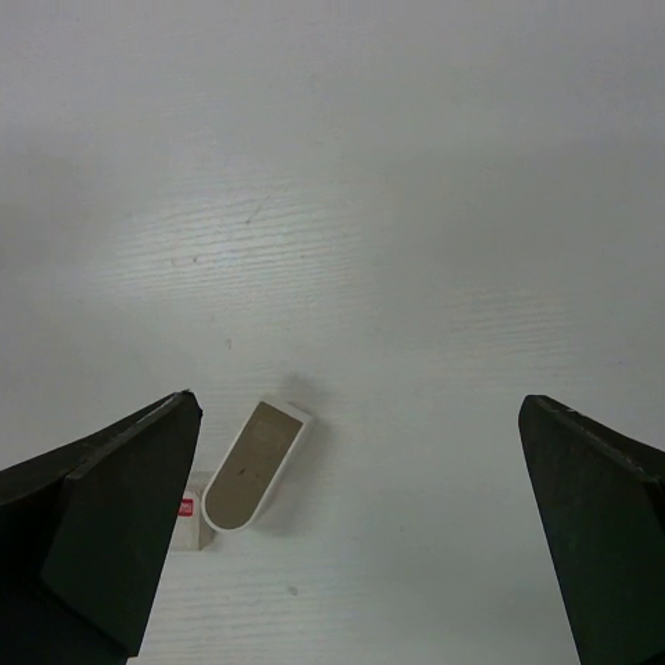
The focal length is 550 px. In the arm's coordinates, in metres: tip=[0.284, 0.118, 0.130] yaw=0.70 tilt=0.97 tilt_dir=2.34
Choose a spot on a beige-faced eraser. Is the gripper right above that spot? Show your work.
Beige-faced eraser: pixel (254, 464)
Spot straight below the gripper: (382, 398)
Gap right in the picture ≈ -0.056 m
Gap up in the picture ≈ -0.030 m
Picture right, in the arm's axes = (cos(yaw), sin(yaw)) = (cos(0.70), sin(0.70)) = (0.765, 0.644)
Picture up, in the arm's axes = (-sin(yaw), cos(yaw)) = (-0.644, 0.765)
Move = gap right × picture right + gap up × picture up = -0.056 × (0.765, 0.644) + (-0.030) × (-0.644, 0.765) = (-0.024, -0.059) m
Target = tip + move = (0.284, 0.118) + (-0.024, -0.059) = (0.260, 0.059) m
Distance to move = √((-0.024)² + (-0.059)²) = 0.064 m
Lined up (within 0.02 m)? 0.064 ≥ 0.02, so no
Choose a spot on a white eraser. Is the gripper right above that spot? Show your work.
White eraser: pixel (190, 518)
Spot straight below the gripper: (382, 398)
Gap right in the picture ≈ -0.094 m
Gap up in the picture ≈ -0.059 m
Picture right, in the arm's axes = (cos(yaw), sin(yaw)) = (cos(0.70), sin(0.70)) = (0.765, 0.644)
Picture up, in the arm's axes = (-sin(yaw), cos(yaw)) = (-0.644, 0.765)
Move = gap right × picture right + gap up × picture up = -0.094 × (0.765, 0.644) + (-0.059) × (-0.644, 0.765) = (-0.034, -0.106) m
Target = tip + move = (0.284, 0.118) + (-0.034, -0.106) = (0.250, 0.012) m
Distance to move = √((-0.034)² + (-0.106)²) = 0.111 m
Lined up (within 0.02 m)? 0.111 ≥ 0.02, so no
